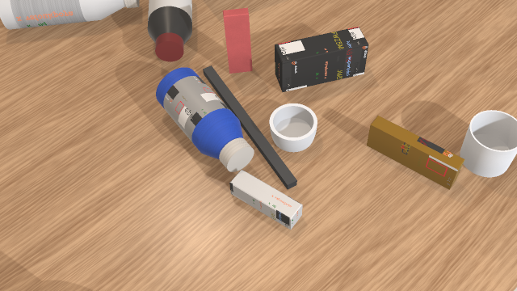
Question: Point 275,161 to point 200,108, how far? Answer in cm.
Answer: 8.5cm.

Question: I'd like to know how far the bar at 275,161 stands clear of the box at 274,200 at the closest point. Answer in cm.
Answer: 1.5cm.

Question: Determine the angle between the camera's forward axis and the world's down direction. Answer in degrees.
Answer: 37 deg.

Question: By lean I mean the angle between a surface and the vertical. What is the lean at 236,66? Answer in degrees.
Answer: 0 deg.

